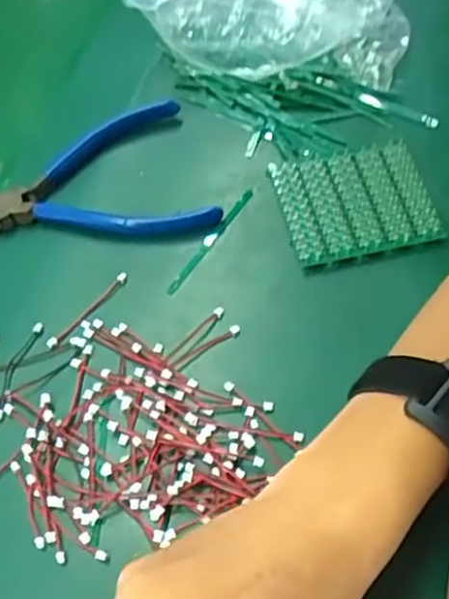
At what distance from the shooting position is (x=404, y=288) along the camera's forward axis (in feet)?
1.26

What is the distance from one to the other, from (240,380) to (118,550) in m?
0.10

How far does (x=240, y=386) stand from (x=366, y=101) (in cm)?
23.5

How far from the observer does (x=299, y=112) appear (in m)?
0.47

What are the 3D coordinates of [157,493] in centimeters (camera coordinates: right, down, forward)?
(-3.1, 9.2, 32.4)

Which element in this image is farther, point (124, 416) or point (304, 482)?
point (124, 416)

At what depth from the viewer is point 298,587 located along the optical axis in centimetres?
22.1

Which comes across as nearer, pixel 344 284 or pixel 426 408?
pixel 426 408

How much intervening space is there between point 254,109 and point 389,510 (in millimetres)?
317

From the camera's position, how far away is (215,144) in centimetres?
47.7

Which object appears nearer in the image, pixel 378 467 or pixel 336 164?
pixel 378 467

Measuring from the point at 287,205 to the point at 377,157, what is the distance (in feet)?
0.23

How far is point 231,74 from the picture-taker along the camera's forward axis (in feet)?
1.60

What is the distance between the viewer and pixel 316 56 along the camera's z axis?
18.69 inches

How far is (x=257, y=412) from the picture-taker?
0.34 m

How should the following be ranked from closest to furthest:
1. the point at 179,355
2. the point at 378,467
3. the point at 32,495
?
the point at 378,467, the point at 32,495, the point at 179,355

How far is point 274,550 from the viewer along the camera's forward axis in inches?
9.12

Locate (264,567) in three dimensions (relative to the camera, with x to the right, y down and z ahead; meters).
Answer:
(0.014, 0.091, 0.226)

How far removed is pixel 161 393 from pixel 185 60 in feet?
0.84

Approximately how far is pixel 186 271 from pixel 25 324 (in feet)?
0.30

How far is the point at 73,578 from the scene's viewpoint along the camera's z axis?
313 mm

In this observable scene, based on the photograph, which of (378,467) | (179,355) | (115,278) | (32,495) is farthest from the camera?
(115,278)

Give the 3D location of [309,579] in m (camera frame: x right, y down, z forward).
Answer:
(0.029, 0.095, 0.223)
